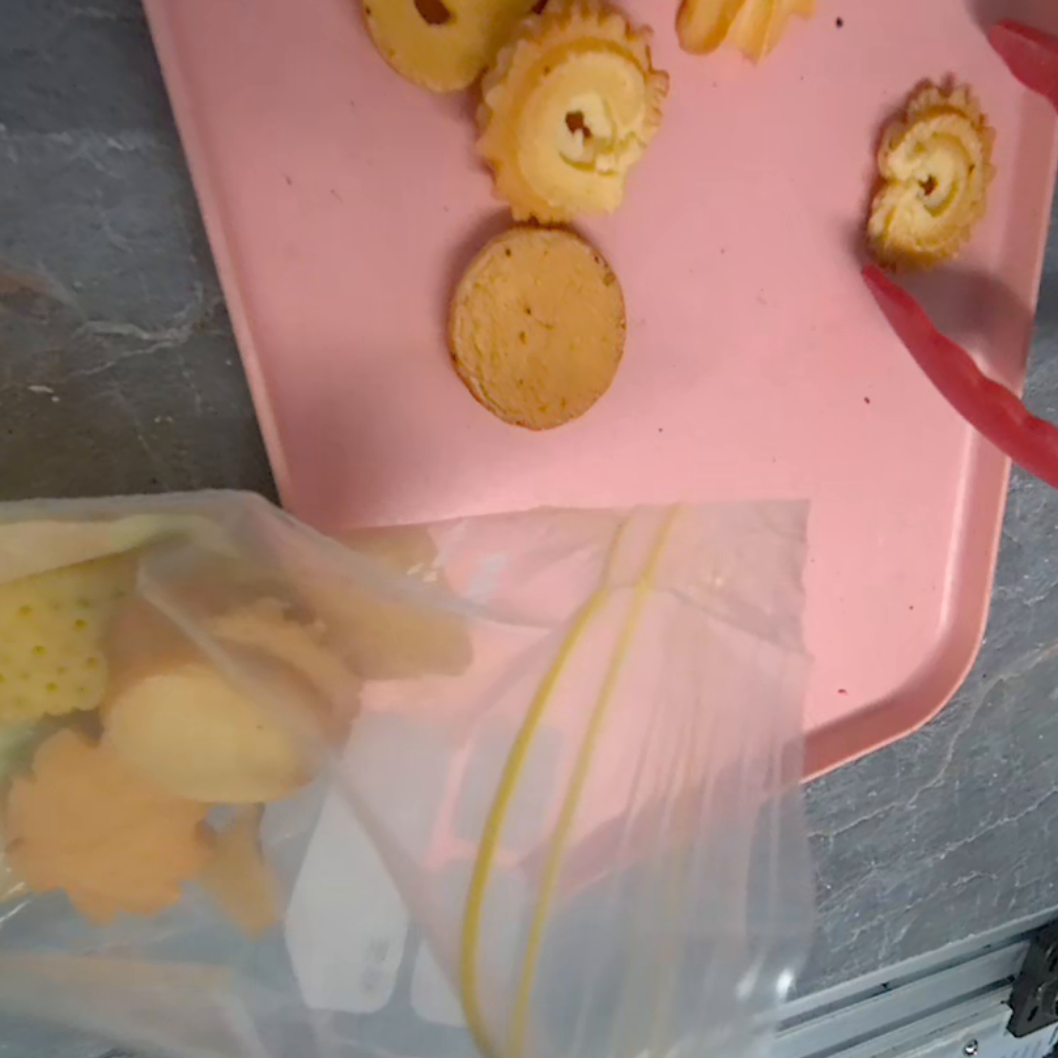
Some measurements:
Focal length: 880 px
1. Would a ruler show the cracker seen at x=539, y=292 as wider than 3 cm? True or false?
true
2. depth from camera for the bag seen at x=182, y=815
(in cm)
17.8 cm
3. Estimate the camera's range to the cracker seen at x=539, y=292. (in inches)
7.7 in
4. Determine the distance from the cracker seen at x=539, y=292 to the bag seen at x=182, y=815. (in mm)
129 mm
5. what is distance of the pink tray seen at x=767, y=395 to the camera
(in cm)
24.2 cm
